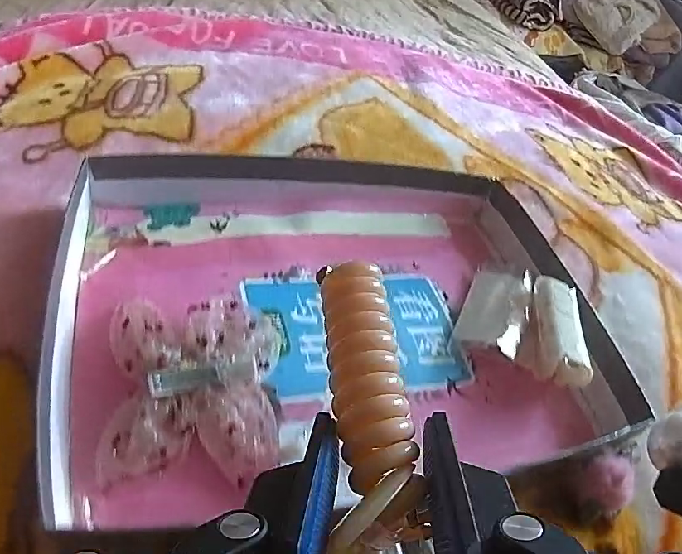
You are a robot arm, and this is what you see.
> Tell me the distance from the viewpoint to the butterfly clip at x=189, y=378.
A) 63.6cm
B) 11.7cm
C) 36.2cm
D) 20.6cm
D
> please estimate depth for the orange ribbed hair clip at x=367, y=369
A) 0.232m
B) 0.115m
B
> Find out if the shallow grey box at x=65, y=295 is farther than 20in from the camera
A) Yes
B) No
B
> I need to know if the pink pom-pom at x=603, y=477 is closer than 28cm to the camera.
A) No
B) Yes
B
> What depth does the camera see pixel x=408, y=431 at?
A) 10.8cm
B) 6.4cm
A
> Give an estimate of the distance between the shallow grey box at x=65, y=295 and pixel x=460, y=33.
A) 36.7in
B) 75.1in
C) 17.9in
A
